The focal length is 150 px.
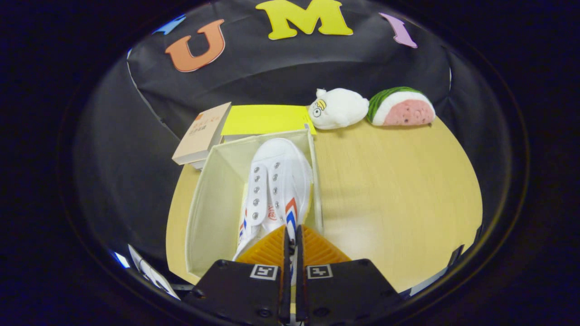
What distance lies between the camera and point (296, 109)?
17.83 inches

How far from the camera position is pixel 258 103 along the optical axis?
60.9cm

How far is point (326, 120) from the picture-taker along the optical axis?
39.2 centimetres

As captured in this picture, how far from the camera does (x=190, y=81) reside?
0.422m

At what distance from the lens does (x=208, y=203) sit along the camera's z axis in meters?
0.215

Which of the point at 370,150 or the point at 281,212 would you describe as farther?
the point at 370,150

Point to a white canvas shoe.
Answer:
(276,185)

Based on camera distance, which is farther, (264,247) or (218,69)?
(218,69)

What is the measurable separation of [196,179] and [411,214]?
2.050ft

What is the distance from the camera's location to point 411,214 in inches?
9.22

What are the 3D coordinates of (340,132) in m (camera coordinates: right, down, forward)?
(0.148, -0.125, 0.435)

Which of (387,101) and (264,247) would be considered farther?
(387,101)

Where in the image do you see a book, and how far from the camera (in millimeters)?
[201, 133], 374 millimeters

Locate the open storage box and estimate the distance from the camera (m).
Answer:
(212, 204), 0.226 m

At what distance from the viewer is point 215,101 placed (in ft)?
1.835

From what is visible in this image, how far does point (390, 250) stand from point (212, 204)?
36.6cm

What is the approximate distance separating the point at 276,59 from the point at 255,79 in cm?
13.9

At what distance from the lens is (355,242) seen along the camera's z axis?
232mm

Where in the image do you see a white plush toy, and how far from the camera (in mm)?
(338, 108), 362 mm

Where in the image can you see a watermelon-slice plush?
(401, 107)

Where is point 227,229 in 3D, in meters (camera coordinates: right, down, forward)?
(-0.134, 0.146, 0.246)

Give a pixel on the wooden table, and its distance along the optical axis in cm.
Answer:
(394,194), 27.7 cm

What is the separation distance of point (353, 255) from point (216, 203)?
0.287 meters
